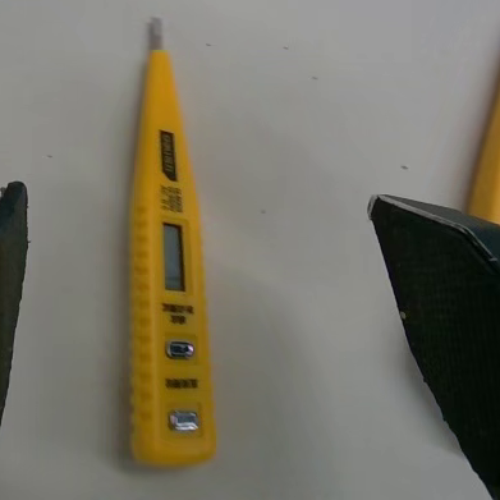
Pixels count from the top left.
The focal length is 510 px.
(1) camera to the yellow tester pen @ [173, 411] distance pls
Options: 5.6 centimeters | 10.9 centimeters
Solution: 10.9 centimeters
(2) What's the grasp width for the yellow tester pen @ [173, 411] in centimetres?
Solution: 1.7 centimeters
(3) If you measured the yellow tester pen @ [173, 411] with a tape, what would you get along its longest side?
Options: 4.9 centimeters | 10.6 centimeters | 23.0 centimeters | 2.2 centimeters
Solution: 10.6 centimeters
